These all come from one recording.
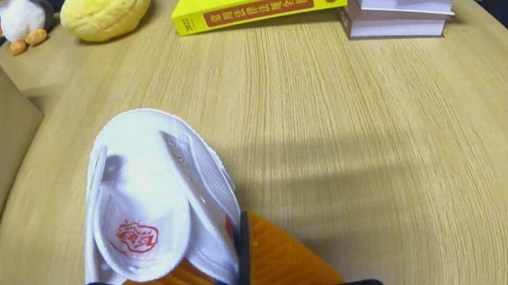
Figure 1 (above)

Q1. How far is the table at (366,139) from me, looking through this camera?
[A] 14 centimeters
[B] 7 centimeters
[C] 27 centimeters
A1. C

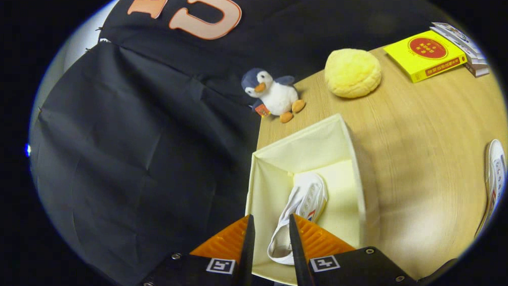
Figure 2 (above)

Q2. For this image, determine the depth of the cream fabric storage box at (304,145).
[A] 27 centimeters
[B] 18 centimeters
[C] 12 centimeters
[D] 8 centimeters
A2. A

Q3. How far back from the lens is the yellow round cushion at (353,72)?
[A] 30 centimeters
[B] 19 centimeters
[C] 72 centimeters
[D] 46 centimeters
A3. A

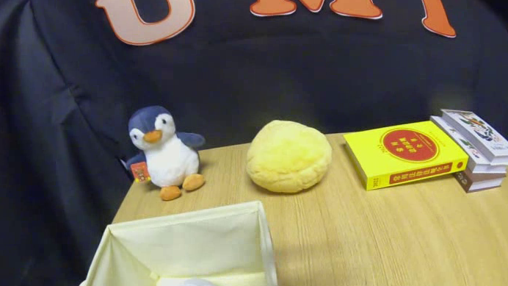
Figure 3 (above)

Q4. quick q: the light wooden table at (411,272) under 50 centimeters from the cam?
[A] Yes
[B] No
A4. A

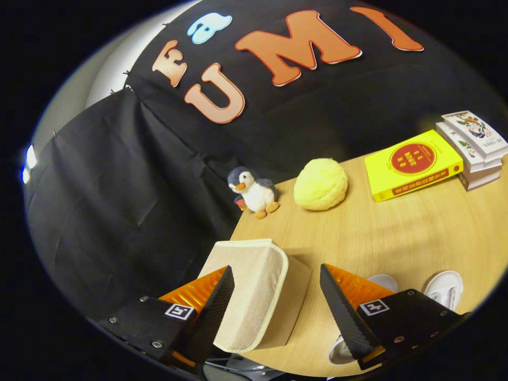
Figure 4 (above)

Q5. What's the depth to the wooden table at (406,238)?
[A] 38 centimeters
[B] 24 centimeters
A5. B

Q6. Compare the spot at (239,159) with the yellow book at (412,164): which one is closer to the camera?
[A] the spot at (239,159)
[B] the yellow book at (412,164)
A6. B

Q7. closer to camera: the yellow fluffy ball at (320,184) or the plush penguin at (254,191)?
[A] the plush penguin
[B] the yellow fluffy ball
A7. B

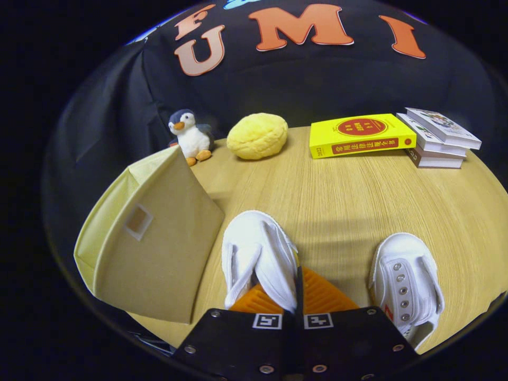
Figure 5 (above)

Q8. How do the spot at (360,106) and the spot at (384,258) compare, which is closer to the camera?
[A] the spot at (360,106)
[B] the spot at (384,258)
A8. B

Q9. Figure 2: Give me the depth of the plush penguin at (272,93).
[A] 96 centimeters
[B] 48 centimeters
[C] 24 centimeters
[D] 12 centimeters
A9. B

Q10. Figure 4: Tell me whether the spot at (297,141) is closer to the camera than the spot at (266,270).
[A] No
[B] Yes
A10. A

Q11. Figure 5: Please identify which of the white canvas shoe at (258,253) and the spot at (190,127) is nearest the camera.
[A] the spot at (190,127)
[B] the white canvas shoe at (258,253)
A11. B

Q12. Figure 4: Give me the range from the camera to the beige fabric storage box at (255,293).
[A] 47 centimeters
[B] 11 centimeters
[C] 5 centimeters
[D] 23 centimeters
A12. D

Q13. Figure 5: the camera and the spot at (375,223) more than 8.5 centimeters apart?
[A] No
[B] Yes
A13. B

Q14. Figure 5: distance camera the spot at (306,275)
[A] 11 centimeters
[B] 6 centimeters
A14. A

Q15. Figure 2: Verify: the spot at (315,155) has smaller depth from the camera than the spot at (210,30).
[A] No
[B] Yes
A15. B

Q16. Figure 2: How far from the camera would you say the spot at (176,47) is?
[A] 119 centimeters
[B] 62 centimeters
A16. B

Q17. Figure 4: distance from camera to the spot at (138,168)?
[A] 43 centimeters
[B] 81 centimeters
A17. B

